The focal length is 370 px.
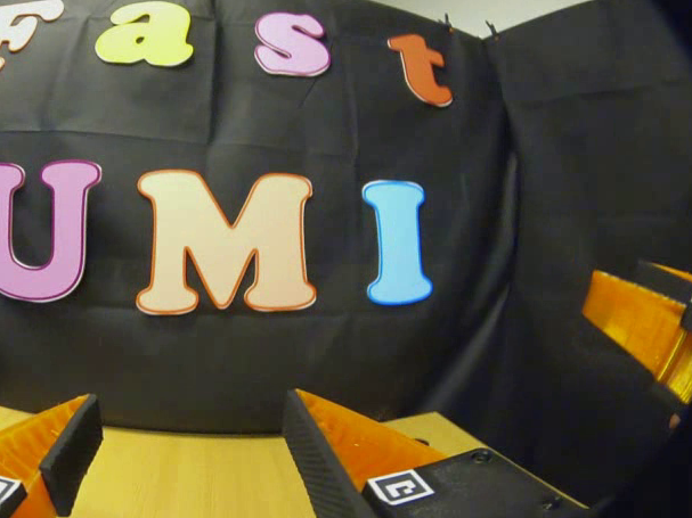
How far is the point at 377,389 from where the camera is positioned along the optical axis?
0.793 m

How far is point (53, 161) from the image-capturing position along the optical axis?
48.1 cm

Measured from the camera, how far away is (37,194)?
0.474 metres

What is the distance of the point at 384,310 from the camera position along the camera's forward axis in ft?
2.579

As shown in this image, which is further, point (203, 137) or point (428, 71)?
point (428, 71)

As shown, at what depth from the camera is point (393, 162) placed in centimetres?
79.9

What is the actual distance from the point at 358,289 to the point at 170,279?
38.0 cm

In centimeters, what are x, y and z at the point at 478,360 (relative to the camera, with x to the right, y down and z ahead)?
(36.0, 28.1, 86.6)

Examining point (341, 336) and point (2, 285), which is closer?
point (2, 285)

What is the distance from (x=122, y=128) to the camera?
0.530 metres

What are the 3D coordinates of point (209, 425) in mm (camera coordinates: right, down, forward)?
(-249, 401, 652)

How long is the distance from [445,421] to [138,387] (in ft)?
2.322

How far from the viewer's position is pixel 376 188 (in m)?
0.769

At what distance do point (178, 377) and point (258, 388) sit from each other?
167mm

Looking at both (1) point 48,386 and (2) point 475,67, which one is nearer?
(1) point 48,386

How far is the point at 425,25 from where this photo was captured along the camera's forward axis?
2.940ft

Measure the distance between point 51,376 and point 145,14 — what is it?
0.906 metres

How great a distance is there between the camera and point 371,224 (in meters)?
0.772

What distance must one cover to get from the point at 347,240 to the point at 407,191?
19.9cm

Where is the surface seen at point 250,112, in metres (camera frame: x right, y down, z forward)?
(-0.167, -0.325, 0.639)

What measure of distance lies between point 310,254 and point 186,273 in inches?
9.53
